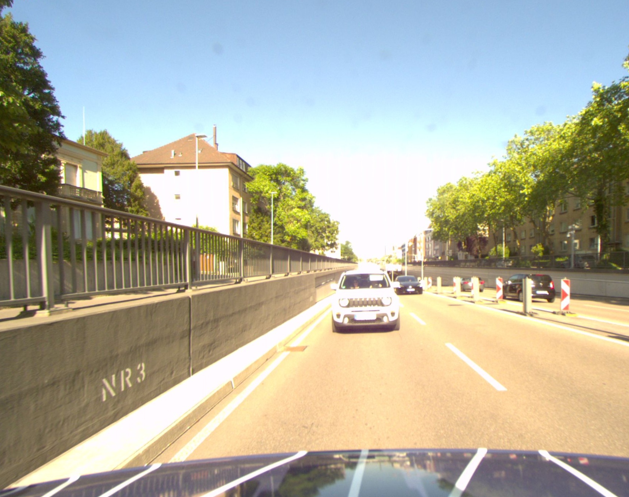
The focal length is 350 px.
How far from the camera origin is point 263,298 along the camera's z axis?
333 inches

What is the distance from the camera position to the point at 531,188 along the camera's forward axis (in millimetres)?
30473

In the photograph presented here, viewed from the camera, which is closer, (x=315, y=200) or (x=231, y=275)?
(x=231, y=275)

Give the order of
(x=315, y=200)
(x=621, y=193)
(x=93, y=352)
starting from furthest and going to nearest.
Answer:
(x=315, y=200) > (x=621, y=193) > (x=93, y=352)

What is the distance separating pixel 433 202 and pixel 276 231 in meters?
40.3

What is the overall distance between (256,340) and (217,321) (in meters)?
2.05

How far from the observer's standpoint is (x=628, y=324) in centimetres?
867

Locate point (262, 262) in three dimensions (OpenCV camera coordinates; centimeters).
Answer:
(-129, 41, 962)

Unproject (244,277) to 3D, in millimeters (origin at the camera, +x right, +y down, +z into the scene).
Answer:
(-1530, 688, 8236)

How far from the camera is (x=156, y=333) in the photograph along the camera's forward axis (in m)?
4.24

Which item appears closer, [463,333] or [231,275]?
[231,275]

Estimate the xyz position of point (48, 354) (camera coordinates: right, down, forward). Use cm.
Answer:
(-199, 82, 293)

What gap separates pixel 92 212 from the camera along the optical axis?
104ft

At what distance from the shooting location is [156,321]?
4.27m

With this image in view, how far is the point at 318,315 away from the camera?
44.4 feet

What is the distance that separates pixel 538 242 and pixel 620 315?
48490 millimetres

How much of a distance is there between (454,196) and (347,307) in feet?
204

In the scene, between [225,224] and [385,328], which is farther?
[225,224]

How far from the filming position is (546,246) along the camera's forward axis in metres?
47.1

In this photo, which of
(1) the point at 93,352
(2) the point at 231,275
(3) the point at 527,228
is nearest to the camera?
(1) the point at 93,352

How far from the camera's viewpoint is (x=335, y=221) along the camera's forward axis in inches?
2851

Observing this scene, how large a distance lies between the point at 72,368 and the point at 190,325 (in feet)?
6.28

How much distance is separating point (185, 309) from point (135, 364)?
3.57 ft
